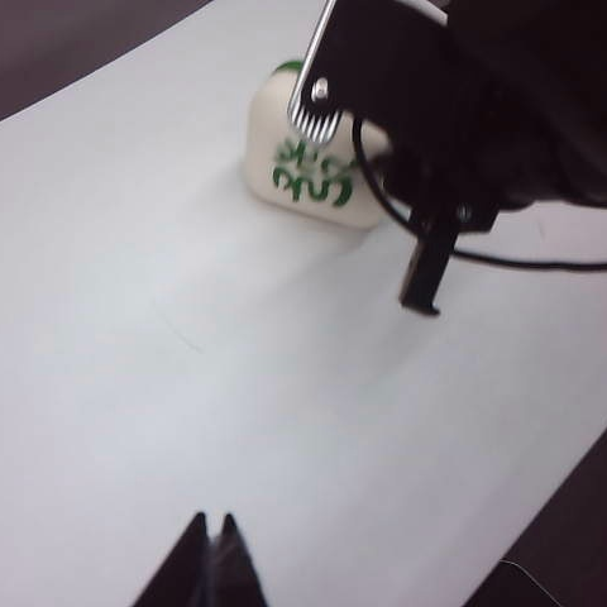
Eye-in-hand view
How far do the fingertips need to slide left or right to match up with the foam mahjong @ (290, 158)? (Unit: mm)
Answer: right by 20
